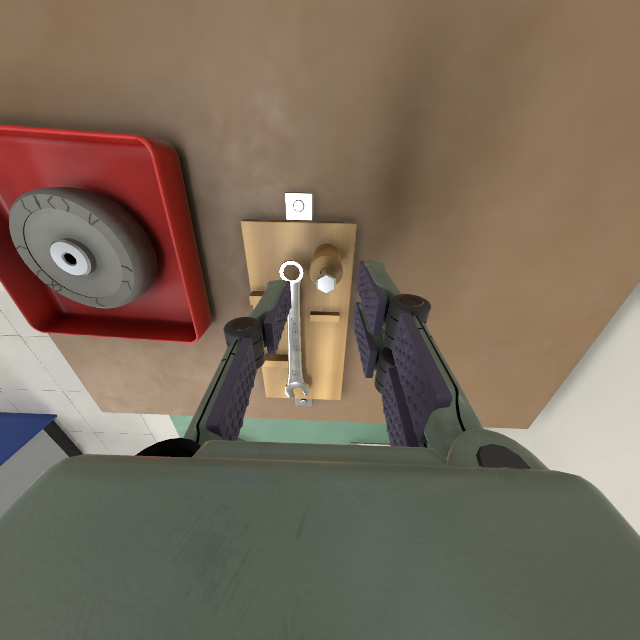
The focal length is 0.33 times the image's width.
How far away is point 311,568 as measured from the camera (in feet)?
0.086

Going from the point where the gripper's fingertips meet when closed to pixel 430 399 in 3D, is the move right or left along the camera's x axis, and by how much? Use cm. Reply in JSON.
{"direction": "right", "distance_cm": 2.4}

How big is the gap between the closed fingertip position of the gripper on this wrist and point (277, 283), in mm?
30

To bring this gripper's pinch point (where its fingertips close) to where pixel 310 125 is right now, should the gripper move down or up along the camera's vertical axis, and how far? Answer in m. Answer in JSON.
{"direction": "up", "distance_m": 0.139}

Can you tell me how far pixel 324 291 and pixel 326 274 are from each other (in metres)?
0.012

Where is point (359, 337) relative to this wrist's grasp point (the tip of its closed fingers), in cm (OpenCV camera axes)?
(2.0, 1.6, 0.1)

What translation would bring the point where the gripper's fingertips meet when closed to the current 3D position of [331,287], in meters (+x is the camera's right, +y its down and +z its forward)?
(0.006, -0.016, 0.031)

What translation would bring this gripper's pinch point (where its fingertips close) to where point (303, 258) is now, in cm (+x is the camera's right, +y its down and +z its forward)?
(-1.7, -5.1, 8.8)

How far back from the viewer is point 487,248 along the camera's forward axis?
0.714 feet

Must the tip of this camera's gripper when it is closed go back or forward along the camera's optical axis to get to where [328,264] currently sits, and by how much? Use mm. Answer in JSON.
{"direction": "forward", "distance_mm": 49}

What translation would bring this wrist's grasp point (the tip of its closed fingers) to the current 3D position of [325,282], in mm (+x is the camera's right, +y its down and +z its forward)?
(2, -19, 29)

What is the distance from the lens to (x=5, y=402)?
66.09 inches

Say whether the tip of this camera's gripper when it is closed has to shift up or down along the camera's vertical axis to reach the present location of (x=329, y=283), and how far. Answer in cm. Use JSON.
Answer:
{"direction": "up", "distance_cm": 1.9}

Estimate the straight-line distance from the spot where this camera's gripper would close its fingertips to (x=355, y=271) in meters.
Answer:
0.116

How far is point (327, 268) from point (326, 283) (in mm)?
22

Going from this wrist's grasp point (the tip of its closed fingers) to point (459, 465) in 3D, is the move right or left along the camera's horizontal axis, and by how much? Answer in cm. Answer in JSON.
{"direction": "right", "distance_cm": 2.1}

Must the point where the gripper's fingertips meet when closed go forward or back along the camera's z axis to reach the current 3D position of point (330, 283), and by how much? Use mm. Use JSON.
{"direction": "forward", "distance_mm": 29}

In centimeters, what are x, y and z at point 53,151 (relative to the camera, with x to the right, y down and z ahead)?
(-21.0, -13.3, 18.7)

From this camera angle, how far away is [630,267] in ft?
0.729

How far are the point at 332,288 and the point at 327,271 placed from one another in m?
0.017
